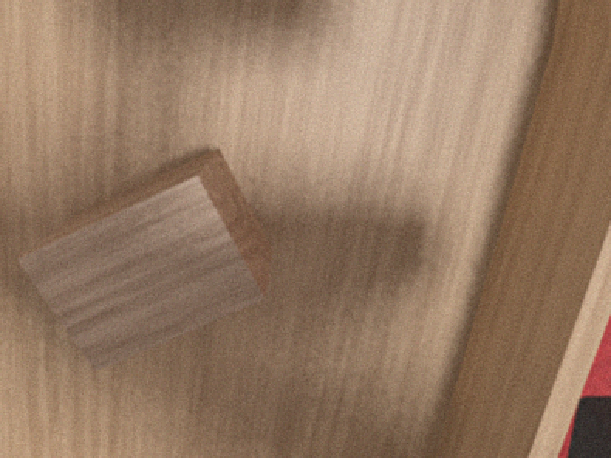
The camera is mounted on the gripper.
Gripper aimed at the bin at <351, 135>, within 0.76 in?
no
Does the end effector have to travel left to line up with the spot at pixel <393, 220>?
no
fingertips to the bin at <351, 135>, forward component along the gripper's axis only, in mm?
It's 95 mm.
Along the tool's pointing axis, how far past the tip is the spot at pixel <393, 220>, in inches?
That'd be 3.7 in.
